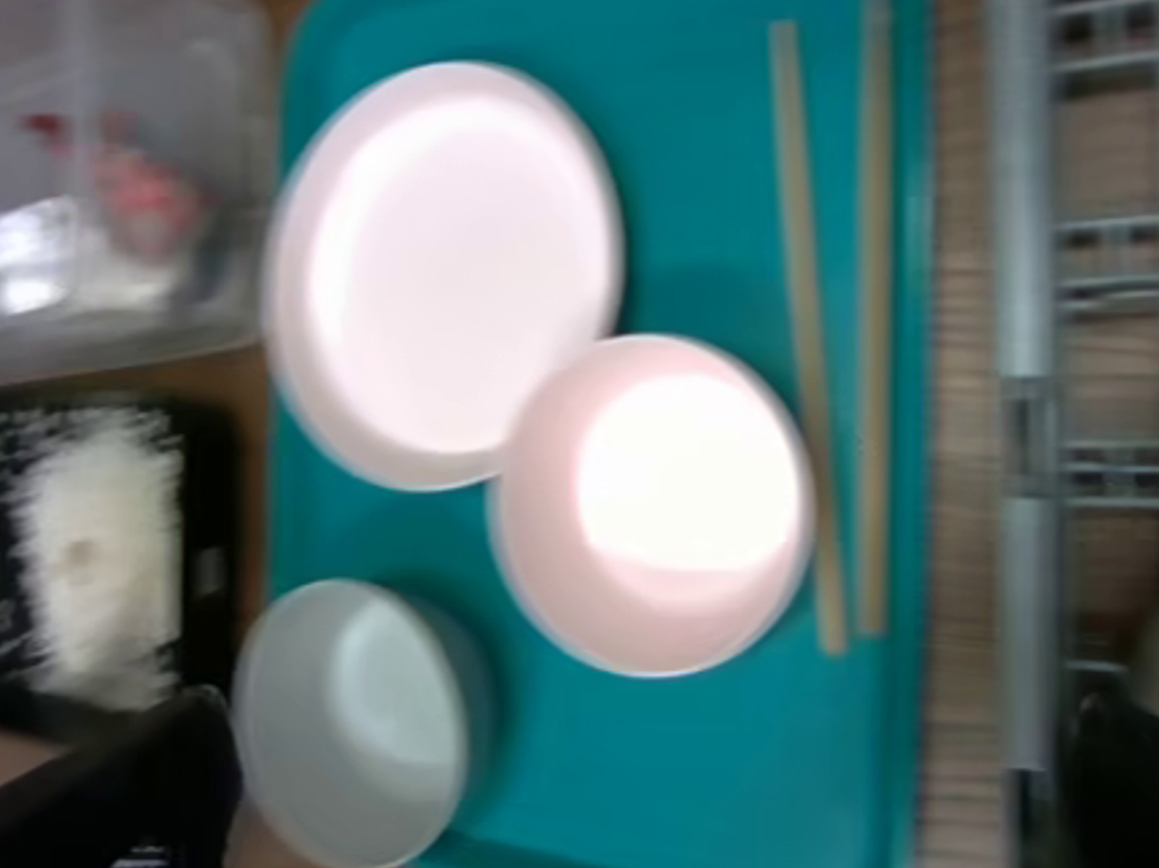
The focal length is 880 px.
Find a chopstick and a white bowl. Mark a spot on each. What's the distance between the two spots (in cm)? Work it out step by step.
Chopstick: pixel (782, 33), depth: about 33.5 cm
White bowl: pixel (650, 489), depth: about 34.8 cm
Gap across the image: about 18.3 cm
Depth gap = 34.8 - 33.5 = 1.3 cm
Distance = sqrt(gap across the image^2 + depth gap^2) = sqrt(18.3^2 + 1.3^2) = 18.3 cm
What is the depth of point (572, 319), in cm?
36.6
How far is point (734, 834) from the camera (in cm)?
34.1
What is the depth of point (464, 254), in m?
0.39
